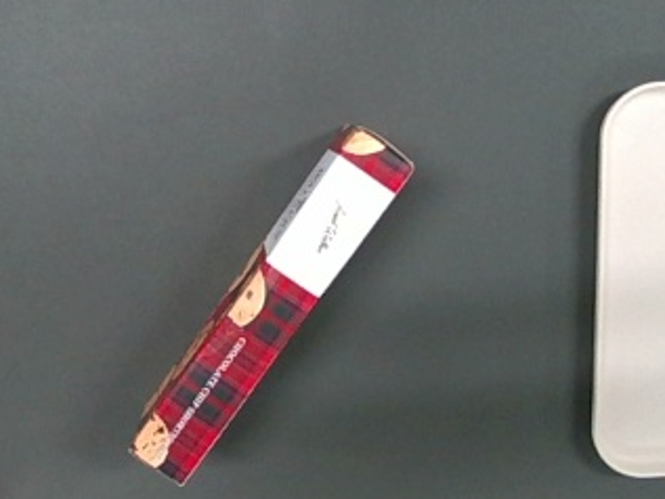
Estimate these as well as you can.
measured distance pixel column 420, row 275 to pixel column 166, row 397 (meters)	0.191
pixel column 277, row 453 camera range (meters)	0.566
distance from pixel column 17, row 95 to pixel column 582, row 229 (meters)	0.384
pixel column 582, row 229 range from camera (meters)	0.565
